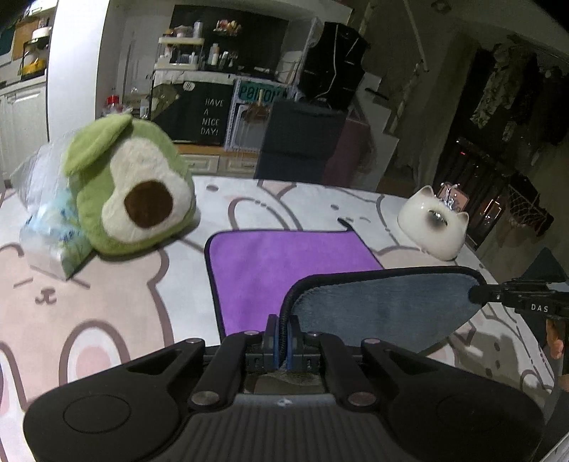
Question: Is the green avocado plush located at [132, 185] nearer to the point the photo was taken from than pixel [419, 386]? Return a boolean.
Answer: false

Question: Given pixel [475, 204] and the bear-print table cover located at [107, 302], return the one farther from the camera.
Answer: pixel [475, 204]

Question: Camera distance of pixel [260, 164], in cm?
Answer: Somewhere near 113.8 cm.

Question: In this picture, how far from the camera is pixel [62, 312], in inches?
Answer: Roughly 8.6 in.

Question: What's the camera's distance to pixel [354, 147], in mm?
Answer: Roughly 1860 mm from the viewpoint.

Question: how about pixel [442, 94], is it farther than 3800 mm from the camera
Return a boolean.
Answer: false

